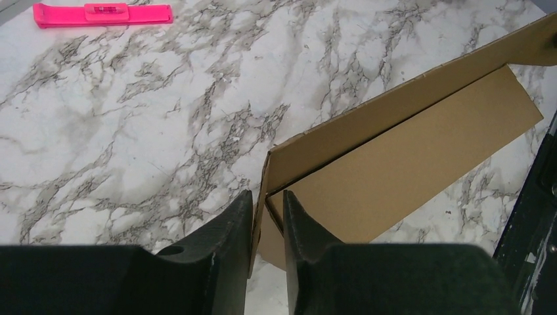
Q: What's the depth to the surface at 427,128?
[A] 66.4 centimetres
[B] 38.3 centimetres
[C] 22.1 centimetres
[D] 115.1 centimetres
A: [C] 22.1 centimetres
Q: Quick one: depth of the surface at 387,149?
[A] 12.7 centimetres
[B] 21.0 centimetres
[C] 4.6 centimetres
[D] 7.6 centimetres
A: [B] 21.0 centimetres
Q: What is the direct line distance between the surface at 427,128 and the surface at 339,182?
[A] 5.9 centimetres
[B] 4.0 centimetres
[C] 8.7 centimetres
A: [C] 8.7 centimetres
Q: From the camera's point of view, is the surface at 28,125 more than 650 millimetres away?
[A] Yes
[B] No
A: [B] No
